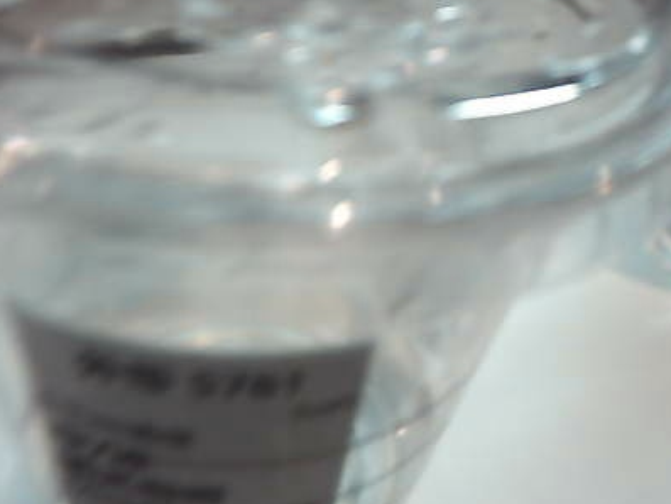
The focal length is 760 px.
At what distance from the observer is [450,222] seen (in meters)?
0.23

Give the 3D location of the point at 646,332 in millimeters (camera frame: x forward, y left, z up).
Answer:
(204, -84, -22)

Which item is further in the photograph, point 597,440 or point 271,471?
point 597,440

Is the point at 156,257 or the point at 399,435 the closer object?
the point at 399,435

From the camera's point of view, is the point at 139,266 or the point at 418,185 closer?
the point at 139,266

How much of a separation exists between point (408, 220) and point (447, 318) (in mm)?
40

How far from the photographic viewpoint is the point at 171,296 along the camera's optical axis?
194mm

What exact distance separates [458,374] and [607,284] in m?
0.06

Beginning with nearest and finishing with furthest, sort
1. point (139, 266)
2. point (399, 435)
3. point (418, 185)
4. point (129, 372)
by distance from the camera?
point (129, 372)
point (399, 435)
point (139, 266)
point (418, 185)

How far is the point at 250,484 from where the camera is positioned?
3.22 inches

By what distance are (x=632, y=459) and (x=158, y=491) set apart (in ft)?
0.41

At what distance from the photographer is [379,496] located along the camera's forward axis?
0.16 m

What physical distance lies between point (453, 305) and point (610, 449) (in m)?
0.05

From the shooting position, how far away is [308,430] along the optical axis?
7.6 cm

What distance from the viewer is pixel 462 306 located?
0.20m

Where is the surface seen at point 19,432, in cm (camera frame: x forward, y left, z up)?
(16.2, 6.4, -3.7)

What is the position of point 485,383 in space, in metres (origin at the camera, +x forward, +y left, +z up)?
(0.184, -0.037, -0.032)

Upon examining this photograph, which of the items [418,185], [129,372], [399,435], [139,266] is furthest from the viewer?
[418,185]

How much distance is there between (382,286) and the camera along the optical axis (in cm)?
20.6

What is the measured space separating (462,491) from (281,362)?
106 millimetres

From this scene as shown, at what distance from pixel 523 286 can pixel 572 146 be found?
82 millimetres

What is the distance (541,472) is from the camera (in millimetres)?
166

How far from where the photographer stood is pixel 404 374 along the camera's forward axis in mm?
183
